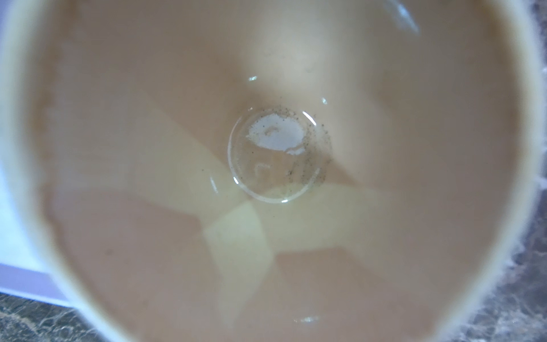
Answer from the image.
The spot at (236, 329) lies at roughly 5.7 centimetres from the camera.
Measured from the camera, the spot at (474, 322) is 13.3 centimetres away.
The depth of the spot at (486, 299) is 13.0 centimetres.
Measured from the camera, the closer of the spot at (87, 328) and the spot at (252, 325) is the spot at (252, 325).
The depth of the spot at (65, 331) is 13.7 centimetres.
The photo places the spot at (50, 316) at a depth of 13.6 centimetres.
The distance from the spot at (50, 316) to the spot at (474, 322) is 29.8 centimetres.
